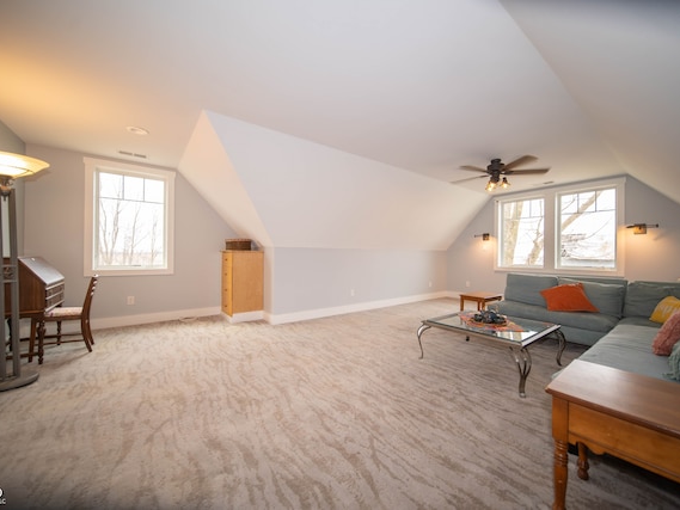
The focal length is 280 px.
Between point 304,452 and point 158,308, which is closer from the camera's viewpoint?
point 304,452

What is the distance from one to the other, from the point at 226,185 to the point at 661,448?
446 cm

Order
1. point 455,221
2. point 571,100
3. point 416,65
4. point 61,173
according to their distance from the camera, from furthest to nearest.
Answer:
point 455,221, point 61,173, point 571,100, point 416,65

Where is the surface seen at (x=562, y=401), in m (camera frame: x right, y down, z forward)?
(0.95, 0.63, 1.15)

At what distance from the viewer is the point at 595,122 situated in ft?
9.11

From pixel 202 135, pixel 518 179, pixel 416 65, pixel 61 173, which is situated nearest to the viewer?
pixel 416 65

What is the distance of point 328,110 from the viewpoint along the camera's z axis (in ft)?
9.12

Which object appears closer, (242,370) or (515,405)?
(515,405)

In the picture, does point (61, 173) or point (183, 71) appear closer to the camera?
point (183, 71)

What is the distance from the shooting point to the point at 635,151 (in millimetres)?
2987

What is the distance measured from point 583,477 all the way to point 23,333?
234 inches

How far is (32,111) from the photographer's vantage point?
301cm

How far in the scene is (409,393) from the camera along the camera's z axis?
2.34 meters

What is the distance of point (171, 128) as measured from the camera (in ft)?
10.9

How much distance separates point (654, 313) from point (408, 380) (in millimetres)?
2868

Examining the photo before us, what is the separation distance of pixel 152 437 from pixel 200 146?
10.3ft

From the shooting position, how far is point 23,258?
3.07 metres

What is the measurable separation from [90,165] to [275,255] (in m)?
2.95

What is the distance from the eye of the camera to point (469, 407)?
2.10m

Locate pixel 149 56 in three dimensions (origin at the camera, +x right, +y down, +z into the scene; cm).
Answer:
(-138, -145, 209)

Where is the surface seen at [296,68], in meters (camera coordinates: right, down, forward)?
(-0.32, -1.43, 2.16)

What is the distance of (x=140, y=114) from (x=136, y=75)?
0.76 metres

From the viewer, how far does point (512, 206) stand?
6.41 m
